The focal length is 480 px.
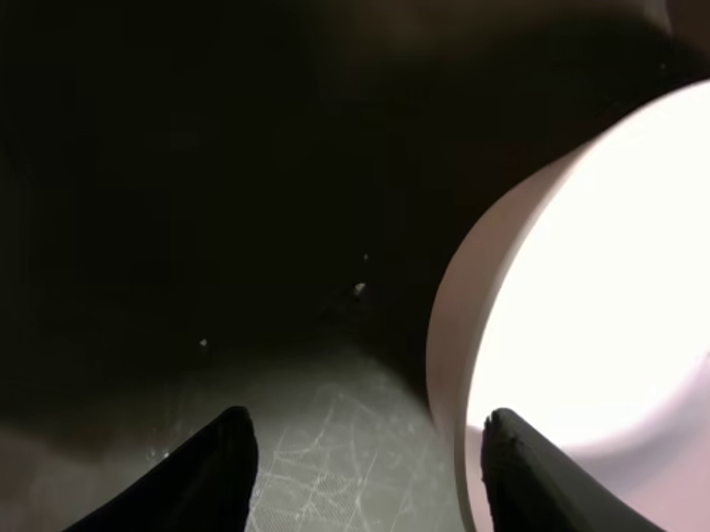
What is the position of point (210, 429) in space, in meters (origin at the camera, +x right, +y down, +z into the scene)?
(-0.024, 0.028, 0.082)

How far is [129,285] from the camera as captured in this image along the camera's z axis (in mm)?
105

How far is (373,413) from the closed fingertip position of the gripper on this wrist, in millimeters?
26

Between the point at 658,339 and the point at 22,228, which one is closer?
the point at 22,228

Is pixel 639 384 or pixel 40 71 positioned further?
pixel 639 384

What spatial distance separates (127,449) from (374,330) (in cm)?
6.3

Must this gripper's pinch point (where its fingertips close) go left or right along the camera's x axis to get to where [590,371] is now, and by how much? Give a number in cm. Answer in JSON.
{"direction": "right", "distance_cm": 6.3}

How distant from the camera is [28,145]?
98 millimetres

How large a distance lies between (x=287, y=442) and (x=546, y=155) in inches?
3.85

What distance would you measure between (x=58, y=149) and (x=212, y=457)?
0.234 ft

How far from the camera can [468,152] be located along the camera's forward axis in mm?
119

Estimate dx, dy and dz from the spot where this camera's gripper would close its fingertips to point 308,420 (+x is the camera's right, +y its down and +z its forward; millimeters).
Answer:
(-12, 4, 22)

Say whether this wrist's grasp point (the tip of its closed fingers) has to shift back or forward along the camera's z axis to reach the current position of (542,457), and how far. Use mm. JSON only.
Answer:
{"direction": "back", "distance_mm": 24}

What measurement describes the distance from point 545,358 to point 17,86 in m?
0.134

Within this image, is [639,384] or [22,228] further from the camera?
[639,384]

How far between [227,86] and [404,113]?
0.041 meters

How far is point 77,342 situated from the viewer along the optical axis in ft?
0.342

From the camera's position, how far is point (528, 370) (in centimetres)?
12.3

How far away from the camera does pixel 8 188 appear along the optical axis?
9.8cm

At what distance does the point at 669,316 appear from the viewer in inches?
5.03

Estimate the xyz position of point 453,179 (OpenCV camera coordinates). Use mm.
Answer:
(24, -21, 119)

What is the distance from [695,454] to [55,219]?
0.164 metres

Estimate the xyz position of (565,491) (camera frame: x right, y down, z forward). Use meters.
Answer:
(0.028, 0.030, 0.062)

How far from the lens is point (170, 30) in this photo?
0.333 ft

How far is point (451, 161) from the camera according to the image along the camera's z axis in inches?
4.66
